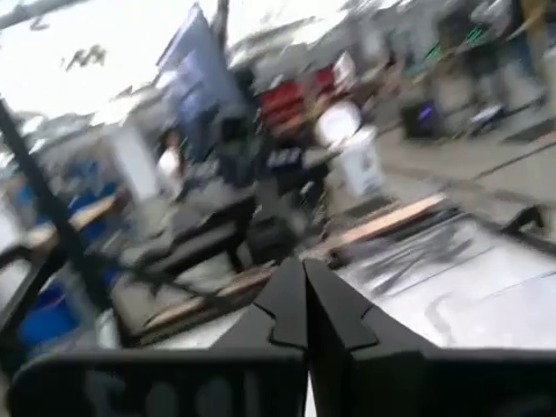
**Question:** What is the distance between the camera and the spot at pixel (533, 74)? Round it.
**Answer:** 4.13 m

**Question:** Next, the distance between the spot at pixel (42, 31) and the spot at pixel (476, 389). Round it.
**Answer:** 4.12 m

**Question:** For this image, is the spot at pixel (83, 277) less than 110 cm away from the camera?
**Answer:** yes

